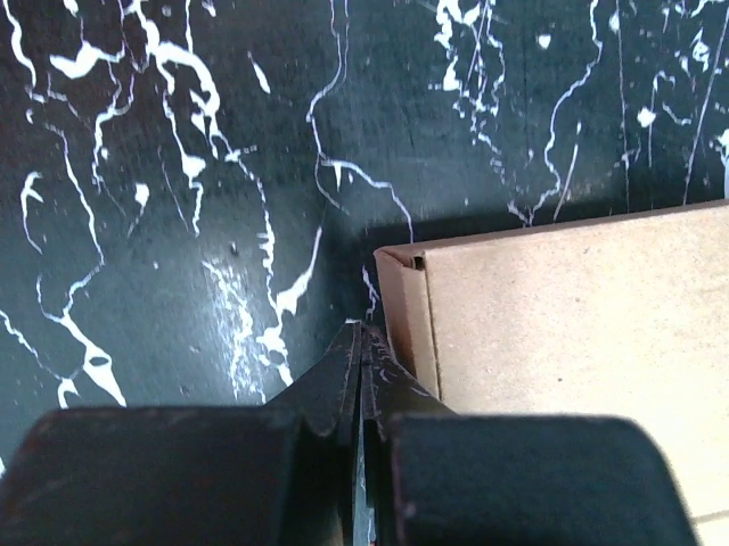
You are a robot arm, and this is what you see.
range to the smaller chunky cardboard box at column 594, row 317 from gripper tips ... 77mm
